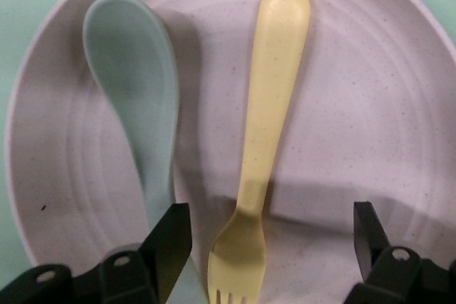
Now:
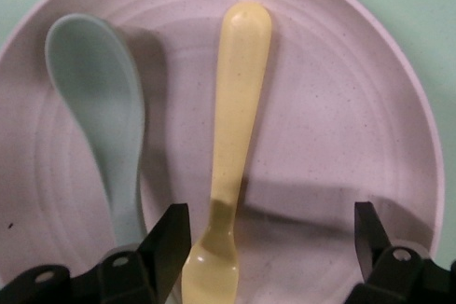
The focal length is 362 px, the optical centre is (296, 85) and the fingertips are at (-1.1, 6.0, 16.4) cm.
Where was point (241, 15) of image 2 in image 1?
out of view
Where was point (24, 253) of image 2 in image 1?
[56, 234]
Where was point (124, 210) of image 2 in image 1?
[157, 194]
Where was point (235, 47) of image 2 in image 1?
[272, 31]
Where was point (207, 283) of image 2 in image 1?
[237, 273]
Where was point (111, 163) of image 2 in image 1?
[144, 147]
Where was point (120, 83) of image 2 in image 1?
[155, 66]
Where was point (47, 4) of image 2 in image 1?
out of view
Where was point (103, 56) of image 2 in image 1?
[139, 38]
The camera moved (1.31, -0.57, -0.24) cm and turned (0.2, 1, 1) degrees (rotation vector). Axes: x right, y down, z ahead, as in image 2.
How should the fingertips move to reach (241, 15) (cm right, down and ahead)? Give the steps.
Same point in image 1: out of view, so can't triangulate
Depth ~ 15.0 cm
Right of the camera = (x - centre x) * depth / focal length = (241 - 296) * 15.0 / 362 = -2.3 cm
Down from the camera = (y - centre y) * depth / focal length = (15 - 85) * 15.0 / 362 = -2.9 cm
From the fingertips = (right, down, depth) - fingertips = (-2.3, -2.9, 15.0) - (-1.1, 6.0, 16.4) = (-1.2, -8.9, -1.4) cm
Would closing now pinch that exact spot? no
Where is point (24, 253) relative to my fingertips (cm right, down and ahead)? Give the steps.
Same point in image 1: (56, 234)
Lens distortion: small
With the camera's turn undone = (56, 234) rotated by (-0.2, -1, -1) degrees = (49, 242)
Parallax in x = 49 - 24 = 25 px
Pixels from centre = 49 - 296 = -247 px
Depth = (focal length * move right - pixels from centre * move ahead) / parallax = (362 * 1.31 - (-247) * (-0.24)) / 25 = (474.22 - 59.28) / 25 = 414.94 / 25 = 16.6 cm
Right of the camera ~ -12.6 cm
Down from the camera ~ 7.8 cm
From the fingertips = (right, down, depth) - fingertips = (-12.6, 7.8, 16.6) - (-1.1, 6.0, 16.4) = (-11.5, 1.8, 0.2) cm
Would closing now pinch that exact spot? no
